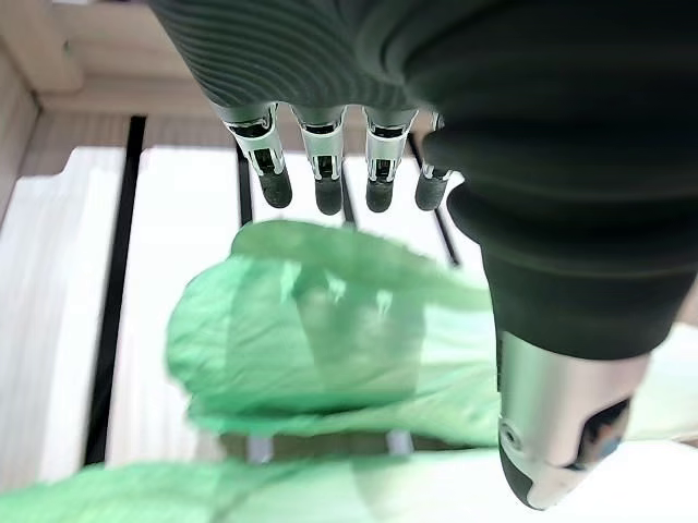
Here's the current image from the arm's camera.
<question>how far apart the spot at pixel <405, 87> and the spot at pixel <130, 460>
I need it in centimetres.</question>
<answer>20.1 cm</answer>
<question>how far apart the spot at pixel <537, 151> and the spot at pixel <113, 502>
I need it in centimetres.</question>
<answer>18.3 cm</answer>
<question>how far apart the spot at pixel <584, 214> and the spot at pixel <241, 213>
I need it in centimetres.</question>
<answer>24.1 cm</answer>
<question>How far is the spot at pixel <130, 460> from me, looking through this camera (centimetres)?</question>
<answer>16.7 cm</answer>
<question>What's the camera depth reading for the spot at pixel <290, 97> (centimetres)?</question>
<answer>8.6 cm</answer>
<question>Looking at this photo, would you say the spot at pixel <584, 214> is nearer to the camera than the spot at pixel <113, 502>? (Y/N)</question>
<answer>Y</answer>
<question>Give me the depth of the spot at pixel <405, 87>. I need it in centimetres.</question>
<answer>6.2 cm</answer>
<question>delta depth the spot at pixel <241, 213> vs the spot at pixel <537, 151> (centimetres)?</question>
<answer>20.7 cm</answer>
